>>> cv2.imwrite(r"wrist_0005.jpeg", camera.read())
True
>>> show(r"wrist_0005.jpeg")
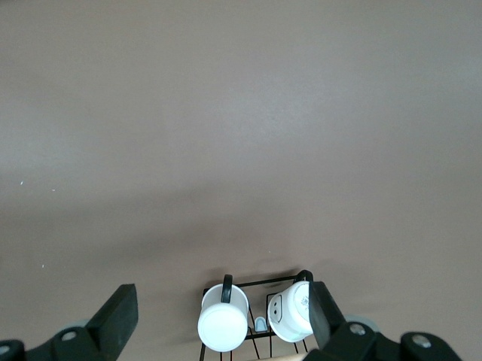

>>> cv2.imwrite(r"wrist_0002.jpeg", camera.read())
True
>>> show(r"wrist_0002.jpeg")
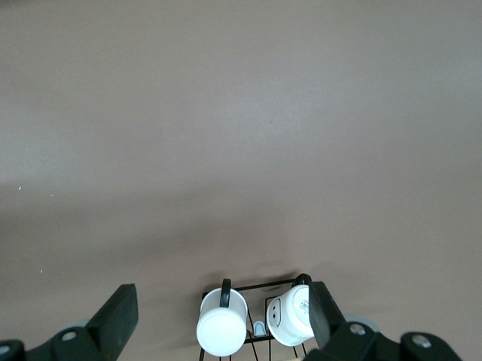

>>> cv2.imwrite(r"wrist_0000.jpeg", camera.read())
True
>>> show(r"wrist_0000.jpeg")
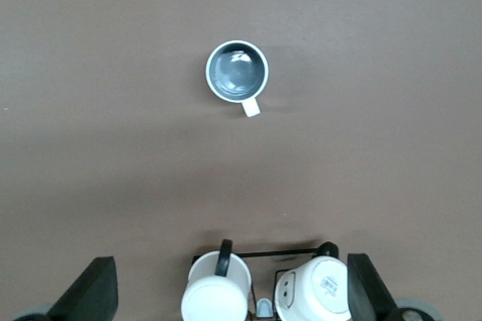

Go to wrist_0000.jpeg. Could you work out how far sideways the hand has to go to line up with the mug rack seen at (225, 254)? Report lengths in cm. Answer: 3.2 cm to the left.
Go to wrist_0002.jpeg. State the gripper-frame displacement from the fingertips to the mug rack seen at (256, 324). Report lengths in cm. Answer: 3.8 cm to the right, 23.8 cm down, 33.0 cm forward.
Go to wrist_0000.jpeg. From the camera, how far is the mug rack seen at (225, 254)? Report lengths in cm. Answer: 54.1 cm.
